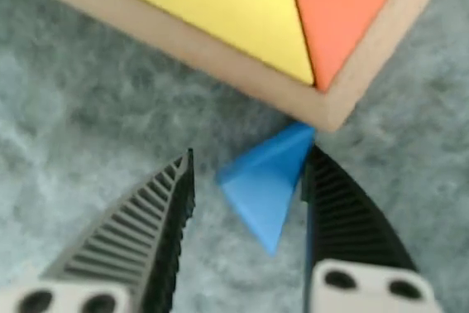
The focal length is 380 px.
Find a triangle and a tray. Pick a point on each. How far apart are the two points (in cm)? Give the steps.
Triangle: at (265, 184), depth ≈ 11.3 cm
Tray: at (170, 49), depth ≈ 9.6 cm
Gap in the image plane ≈ 4.6 cm
Depth gap = 11.3 − 9.6 = 1.7 cm
Straight-line distance = √(gap in the image plane² + depth gap²) = √(4.6² + 1.7²) = 4.9 cm
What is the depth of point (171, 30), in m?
0.094
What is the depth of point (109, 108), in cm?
11.3
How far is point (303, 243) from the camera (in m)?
0.131
